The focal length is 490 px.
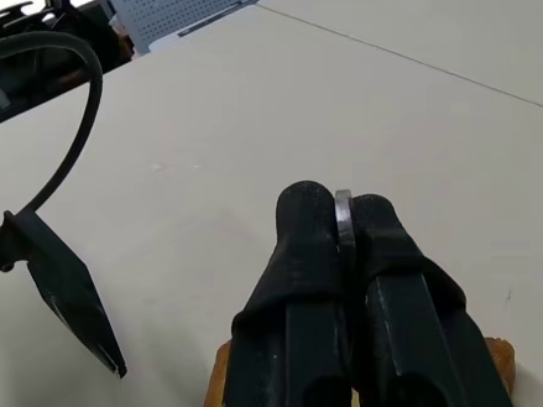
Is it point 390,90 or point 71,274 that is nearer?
point 71,274

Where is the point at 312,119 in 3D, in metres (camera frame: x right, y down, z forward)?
(0.031, -0.063, 0.366)

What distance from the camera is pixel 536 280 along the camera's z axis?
20.5 cm

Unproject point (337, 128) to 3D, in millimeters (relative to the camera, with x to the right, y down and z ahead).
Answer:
(47, -54, 345)

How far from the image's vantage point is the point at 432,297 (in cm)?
6.9

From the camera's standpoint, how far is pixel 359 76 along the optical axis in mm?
395

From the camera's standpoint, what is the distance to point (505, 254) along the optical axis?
219 millimetres

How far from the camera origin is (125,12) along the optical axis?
4.342 ft

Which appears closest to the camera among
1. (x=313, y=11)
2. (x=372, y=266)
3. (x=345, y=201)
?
(x=372, y=266)

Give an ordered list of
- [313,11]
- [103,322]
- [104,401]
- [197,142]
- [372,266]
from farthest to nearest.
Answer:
[313,11]
[197,142]
[104,401]
[103,322]
[372,266]

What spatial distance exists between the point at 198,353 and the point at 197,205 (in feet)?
0.387

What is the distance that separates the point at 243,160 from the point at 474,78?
6.84 inches

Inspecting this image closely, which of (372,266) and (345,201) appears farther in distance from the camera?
(345,201)

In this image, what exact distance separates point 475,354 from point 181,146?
0.364 meters

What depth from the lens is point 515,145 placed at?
27.1 centimetres

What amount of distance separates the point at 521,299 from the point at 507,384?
5.0cm

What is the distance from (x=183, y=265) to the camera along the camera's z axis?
0.944 ft

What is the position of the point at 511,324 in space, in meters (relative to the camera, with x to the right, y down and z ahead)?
(0.096, 0.049, 0.194)

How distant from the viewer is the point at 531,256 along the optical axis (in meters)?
0.214

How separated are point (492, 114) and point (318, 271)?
0.273m

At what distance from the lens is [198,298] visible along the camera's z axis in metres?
0.263

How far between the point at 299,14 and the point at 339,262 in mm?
552

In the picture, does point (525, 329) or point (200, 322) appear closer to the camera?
point (525, 329)
